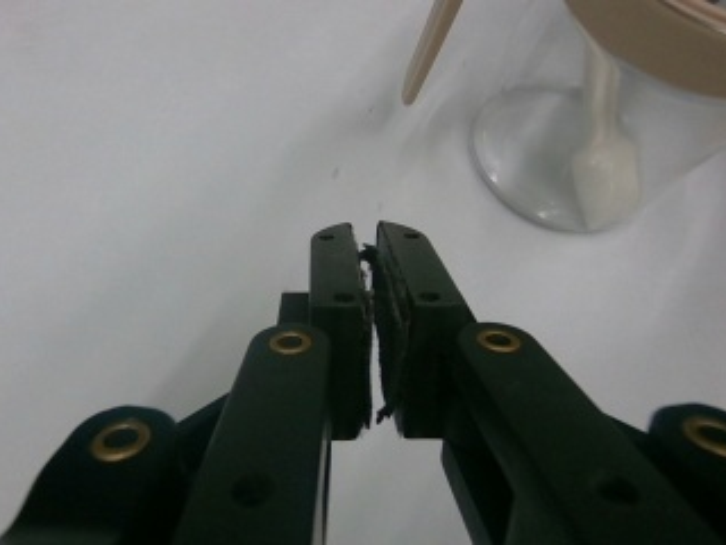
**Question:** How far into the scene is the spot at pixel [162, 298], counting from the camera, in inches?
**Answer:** Its depth is about 6.5 in.

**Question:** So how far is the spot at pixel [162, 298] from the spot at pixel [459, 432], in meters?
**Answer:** roughly 0.121 m

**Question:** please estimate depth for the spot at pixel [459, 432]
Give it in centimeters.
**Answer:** About 7.9 cm from the camera.

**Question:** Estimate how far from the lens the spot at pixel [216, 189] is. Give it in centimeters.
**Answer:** About 18.4 cm from the camera.

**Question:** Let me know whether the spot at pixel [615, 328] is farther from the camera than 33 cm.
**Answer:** Nope.

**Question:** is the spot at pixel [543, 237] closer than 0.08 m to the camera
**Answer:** Nope.

